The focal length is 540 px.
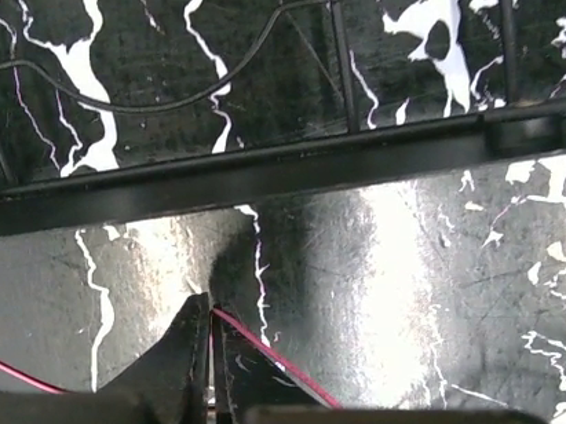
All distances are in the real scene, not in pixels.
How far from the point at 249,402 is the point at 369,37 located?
0.355ft

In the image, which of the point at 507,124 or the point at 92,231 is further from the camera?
the point at 92,231

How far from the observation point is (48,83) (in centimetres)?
15.3

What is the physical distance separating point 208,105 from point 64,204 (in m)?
0.057

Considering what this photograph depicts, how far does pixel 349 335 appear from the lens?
16.5 cm

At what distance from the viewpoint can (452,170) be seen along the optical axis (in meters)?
0.093

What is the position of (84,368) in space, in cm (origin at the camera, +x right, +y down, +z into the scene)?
(-6.6, 5.2, 16.9)

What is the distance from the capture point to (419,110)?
15.3 centimetres

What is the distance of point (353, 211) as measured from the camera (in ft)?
0.521

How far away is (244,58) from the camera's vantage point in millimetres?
151

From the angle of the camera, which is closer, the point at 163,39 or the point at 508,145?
the point at 508,145

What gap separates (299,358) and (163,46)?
10.2cm

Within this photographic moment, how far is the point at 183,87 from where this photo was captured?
153 mm

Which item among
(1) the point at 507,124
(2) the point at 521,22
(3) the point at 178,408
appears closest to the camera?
(3) the point at 178,408

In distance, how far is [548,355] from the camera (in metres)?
0.166

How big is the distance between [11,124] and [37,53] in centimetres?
2.3

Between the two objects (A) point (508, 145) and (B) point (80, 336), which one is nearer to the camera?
(A) point (508, 145)

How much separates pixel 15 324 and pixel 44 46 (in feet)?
0.291

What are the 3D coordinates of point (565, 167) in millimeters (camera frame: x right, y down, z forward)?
(76, -12, 156)

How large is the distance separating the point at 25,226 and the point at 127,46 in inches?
2.80

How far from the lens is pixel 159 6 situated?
5.87 inches

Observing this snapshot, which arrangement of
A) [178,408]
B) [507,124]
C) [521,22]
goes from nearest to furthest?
[178,408] < [507,124] < [521,22]

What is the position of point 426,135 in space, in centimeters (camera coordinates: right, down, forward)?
(2.9, -1.6, 11.6)
